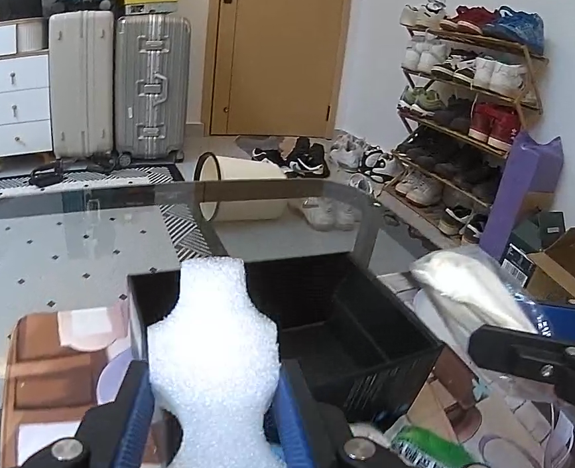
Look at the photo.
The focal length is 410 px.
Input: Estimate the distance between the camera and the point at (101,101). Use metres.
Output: 1.66 metres
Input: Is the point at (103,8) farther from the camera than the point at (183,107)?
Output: no
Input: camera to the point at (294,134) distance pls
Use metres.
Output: 2.73 metres
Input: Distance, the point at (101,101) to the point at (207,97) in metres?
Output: 0.81 metres
